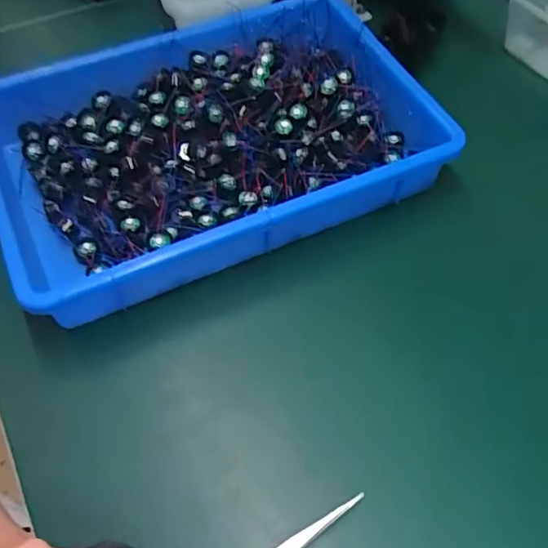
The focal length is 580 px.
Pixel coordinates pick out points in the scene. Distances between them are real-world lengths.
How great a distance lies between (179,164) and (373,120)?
0.19 metres

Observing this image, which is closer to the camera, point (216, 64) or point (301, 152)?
point (301, 152)

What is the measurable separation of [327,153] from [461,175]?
0.14 meters

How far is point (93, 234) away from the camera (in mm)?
481

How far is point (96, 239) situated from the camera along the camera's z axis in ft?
1.57

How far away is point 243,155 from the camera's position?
0.50 metres

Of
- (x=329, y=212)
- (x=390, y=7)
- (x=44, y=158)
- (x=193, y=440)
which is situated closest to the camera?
(x=193, y=440)

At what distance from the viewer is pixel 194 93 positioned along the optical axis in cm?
52.7

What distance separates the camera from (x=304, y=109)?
1.734ft

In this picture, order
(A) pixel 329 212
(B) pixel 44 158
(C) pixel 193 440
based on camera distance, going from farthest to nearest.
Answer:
(B) pixel 44 158, (A) pixel 329 212, (C) pixel 193 440

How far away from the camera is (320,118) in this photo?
537 millimetres

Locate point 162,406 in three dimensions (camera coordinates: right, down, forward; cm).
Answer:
(-7.8, 9.3, 40.0)

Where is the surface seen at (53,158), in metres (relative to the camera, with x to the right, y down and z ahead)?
(-0.192, -0.100, 0.515)

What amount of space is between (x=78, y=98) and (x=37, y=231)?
137mm

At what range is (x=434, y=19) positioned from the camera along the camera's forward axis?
0.65 m

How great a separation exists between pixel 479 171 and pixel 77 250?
0.40 meters

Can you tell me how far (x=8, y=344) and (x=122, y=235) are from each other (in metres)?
0.12

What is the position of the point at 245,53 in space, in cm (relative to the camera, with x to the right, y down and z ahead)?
(-2.7, -20.7, 55.8)

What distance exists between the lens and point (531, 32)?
61.6 cm

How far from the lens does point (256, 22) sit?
56.9cm

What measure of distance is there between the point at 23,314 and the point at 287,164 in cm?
24.6

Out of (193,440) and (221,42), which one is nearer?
(193,440)

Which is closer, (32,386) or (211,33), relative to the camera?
(32,386)
